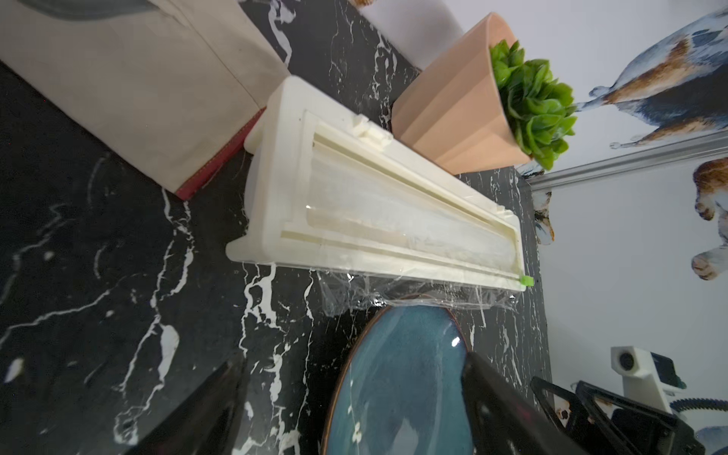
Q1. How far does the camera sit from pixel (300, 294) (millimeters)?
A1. Maybe 201 millimeters.

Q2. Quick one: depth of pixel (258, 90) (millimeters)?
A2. About 190 millimeters.

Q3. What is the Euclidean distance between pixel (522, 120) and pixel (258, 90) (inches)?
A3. Roughly 8.2 inches in a straight line.

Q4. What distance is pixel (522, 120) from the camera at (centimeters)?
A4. Its depth is about 20.4 centimeters.

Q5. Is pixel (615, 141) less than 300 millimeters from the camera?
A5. No

